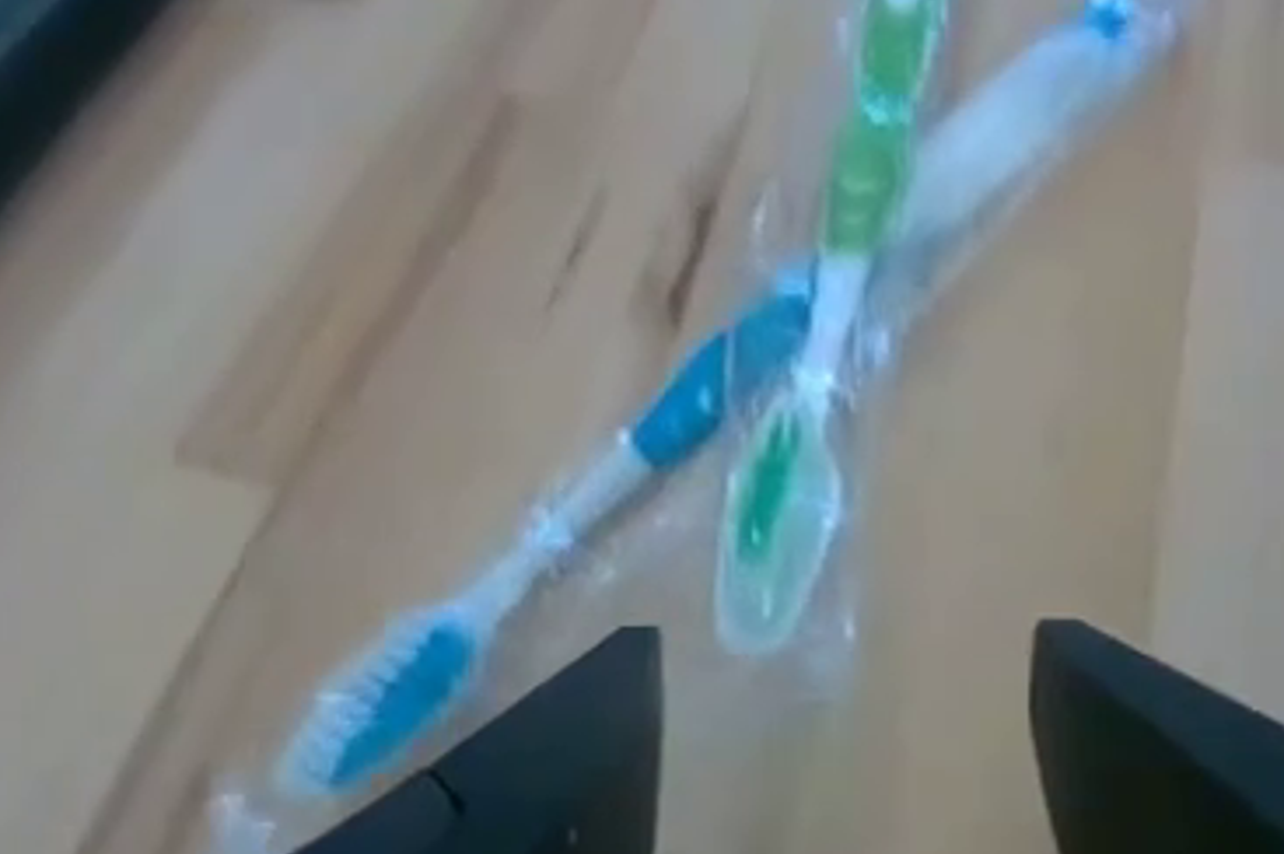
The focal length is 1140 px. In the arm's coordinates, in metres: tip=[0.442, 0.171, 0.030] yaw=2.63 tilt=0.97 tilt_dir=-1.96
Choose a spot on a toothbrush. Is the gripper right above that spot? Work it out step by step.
Toothbrush: pixel (785, 484)
Where the gripper would land: (892, 785)
Error right in the image ≈ -0.009 m
Error up in the image ≈ 0.029 m
Image right, in the arm's axes = (cos(yaw), sin(yaw)) = (cos(2.63), sin(2.63)) = (-0.872, 0.490)
Image up, in the arm's axes = (-sin(yaw), cos(yaw)) = (-0.490, -0.872)
Move = error right × image right + error up × image up = -0.009 × (-0.872, 0.490) + 0.029 × (-0.490, -0.872) = (-0.006, -0.030) m
Goal = tip + move = (0.442, 0.171) + (-0.006, -0.030) = (0.436, 0.141) m
Distance to move = √((-0.006)² + (-0.030)²) = 0.031 m
Lined up (within 0.02 m)? 0.031 ≥ 0.02, so no
